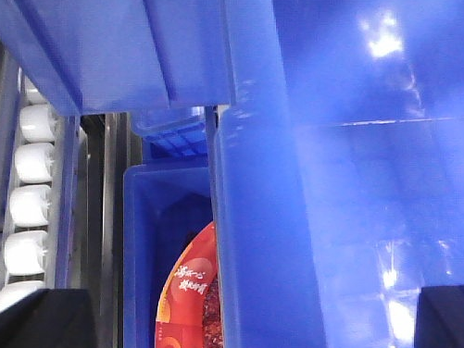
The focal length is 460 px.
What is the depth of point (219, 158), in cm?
13.8
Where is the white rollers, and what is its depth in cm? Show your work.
Pixel: (34, 167)
Opposite edges: (34, 143), (34, 183)
Size in the image = 183 - 143 = 40 px
Physical size ≈ 3.1 cm
Distance = focal length · physical size / size in the image = 460 · 3.1 / 40 = 35.6 cm
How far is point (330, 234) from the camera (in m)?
0.294
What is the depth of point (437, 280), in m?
0.288
